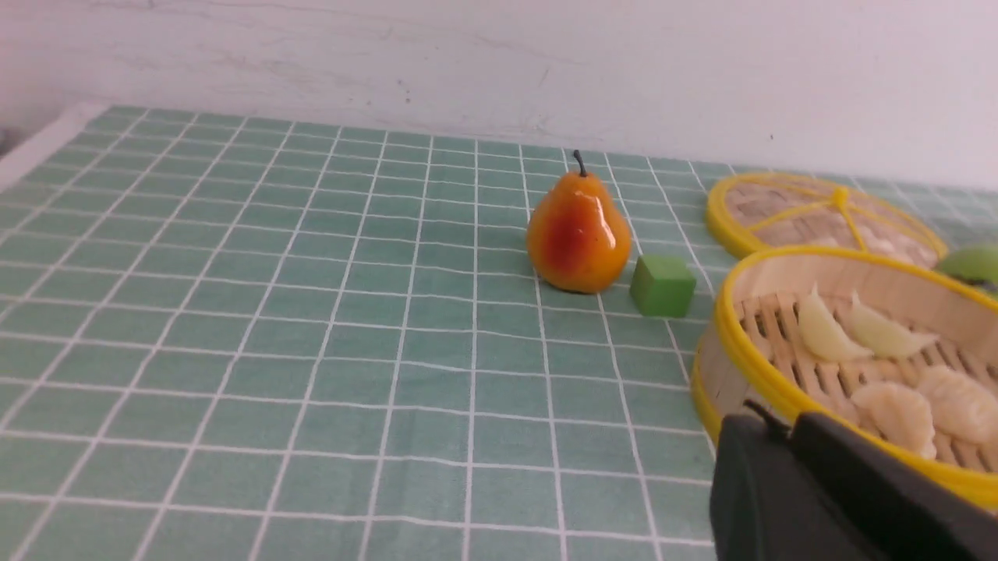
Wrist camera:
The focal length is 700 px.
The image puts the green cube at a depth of 0.510 metres.
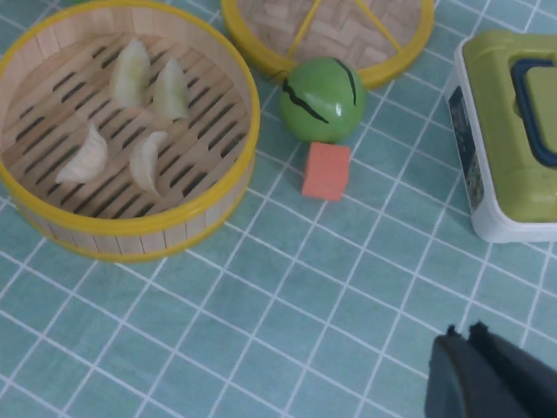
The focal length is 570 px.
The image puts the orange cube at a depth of 0.496 metres.
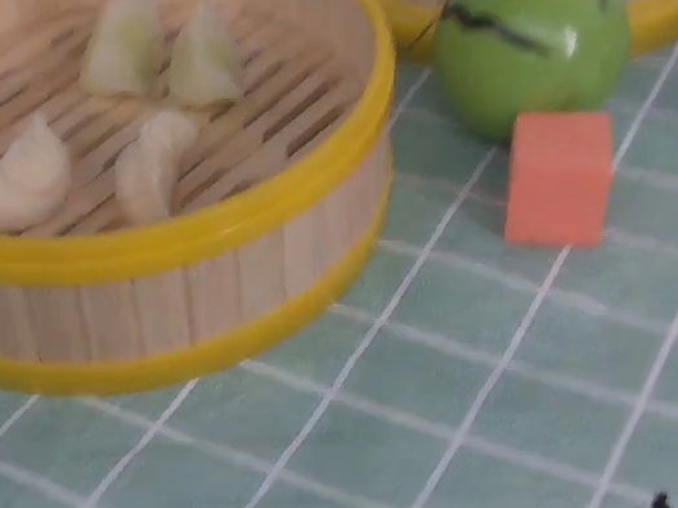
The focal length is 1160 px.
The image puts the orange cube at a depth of 0.443 metres.
